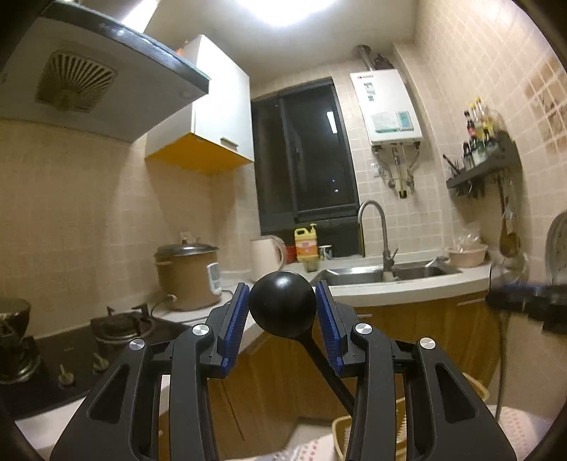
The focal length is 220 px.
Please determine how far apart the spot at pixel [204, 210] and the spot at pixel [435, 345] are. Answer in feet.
4.6
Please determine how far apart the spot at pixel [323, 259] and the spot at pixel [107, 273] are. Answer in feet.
4.1
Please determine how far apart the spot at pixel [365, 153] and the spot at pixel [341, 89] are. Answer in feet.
1.8
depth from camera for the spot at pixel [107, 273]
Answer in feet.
2.2
